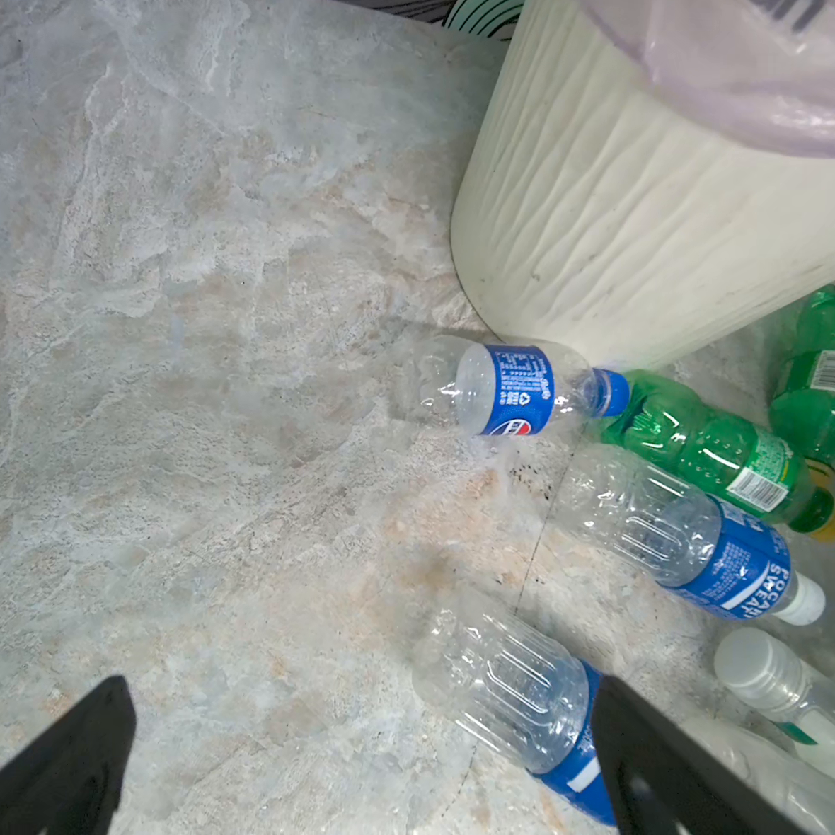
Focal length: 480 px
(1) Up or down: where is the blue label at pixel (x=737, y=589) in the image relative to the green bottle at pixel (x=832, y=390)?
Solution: down
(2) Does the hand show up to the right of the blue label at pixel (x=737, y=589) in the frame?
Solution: No.
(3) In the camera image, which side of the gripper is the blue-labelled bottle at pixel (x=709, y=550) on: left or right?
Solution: right
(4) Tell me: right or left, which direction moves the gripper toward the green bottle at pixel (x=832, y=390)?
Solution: right
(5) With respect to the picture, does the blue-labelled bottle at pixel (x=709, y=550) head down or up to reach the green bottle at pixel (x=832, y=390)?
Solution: up
